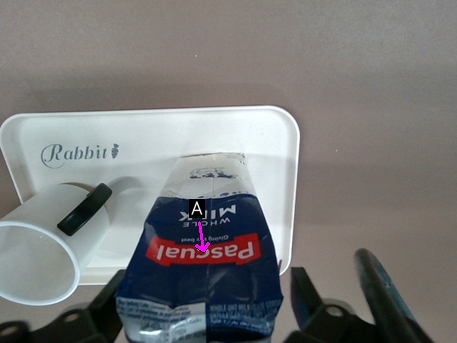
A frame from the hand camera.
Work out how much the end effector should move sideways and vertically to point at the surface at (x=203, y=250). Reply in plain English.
Adjust 0.2 cm to the left and 2.4 cm up.

